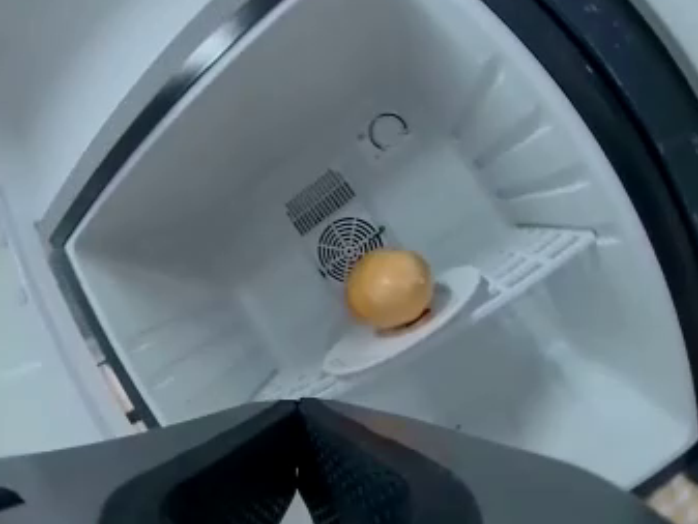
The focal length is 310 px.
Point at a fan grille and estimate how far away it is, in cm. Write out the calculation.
Position in the image: (340, 245)
Endpoints: (322, 266), (368, 222)
Apparent size = sqrt((368 - 322)**2 + (266 - 222)**2) = 64 px
Actual size ~ 8.2 cm
Depth = focal length * actual size / apparent size = 310 * 8.2 / 64 = 39.7 cm
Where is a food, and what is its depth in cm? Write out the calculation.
Position in the image: (392, 284)
Endpoints: (346, 289), (431, 289)
Apparent size = 431 - 346 = 85 px
Actual size ~ 6.8 cm
Depth = focal length * actual size / apparent size = 310 * 6.8 / 85 = 24.8 cm
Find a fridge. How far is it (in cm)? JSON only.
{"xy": [479, 85], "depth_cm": 19.6}
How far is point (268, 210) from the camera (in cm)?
41.4
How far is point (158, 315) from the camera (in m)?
0.30
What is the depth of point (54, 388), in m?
1.15
